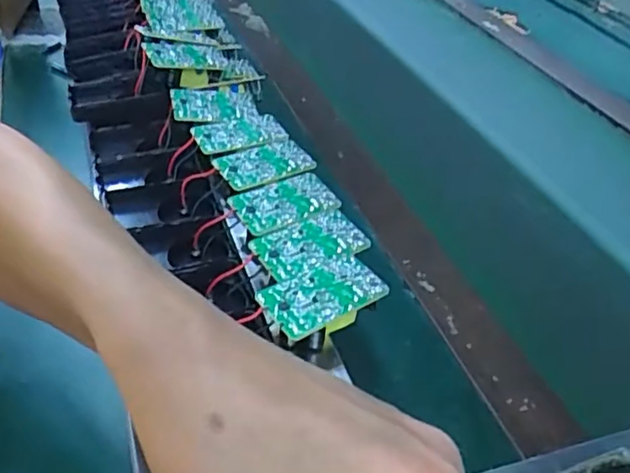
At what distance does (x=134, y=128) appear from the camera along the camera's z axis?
1.550ft

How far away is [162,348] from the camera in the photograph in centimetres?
18.7

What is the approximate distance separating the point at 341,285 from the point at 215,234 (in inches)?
3.75

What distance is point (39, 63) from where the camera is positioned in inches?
28.37

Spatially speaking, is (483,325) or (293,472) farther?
(483,325)

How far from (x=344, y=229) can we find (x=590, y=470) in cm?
18.1

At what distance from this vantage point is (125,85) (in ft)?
1.59

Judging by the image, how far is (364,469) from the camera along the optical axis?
0.17 m

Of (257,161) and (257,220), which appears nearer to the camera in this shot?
(257,220)

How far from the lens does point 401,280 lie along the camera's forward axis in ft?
1.51

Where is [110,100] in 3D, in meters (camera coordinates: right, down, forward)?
(-0.153, -0.102, 0.457)

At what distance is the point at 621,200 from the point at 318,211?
0.42m

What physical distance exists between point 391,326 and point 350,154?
8.96 inches

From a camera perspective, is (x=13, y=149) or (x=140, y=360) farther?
(x=13, y=149)

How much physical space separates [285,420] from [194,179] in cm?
26.8

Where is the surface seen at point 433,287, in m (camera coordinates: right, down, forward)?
(0.089, 0.038, 0.455)

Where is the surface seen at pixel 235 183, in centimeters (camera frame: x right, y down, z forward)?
(-5.2, -3.5, 39.9)

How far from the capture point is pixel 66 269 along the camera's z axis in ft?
0.71

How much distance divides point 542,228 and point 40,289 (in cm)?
50.8

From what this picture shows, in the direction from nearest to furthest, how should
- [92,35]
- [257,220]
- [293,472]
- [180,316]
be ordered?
[293,472]
[180,316]
[257,220]
[92,35]

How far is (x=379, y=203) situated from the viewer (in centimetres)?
55.2

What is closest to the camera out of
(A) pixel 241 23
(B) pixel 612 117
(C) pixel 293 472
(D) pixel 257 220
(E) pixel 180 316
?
(C) pixel 293 472

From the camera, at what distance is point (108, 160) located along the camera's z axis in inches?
17.17
